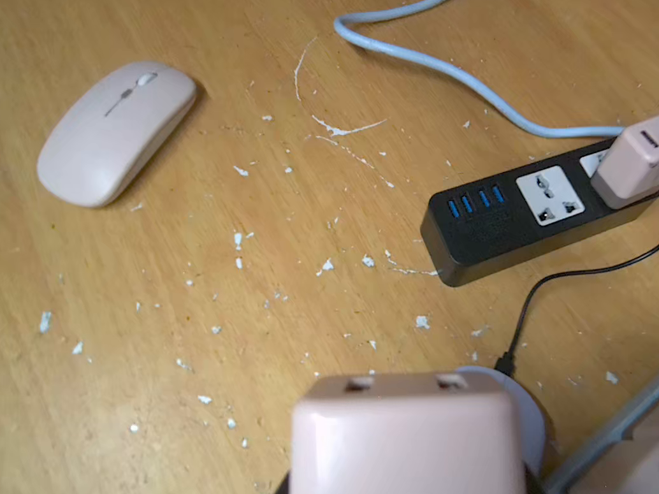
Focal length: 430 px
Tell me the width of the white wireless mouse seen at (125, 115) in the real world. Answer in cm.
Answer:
5.7 cm.
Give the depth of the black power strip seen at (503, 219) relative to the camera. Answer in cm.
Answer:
26.0 cm.
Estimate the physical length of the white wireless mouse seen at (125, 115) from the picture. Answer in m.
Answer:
0.106 m.
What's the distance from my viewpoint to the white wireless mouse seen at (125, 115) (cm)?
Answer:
27.1 cm.
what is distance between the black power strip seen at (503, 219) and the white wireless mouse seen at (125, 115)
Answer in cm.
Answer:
24.5 cm.
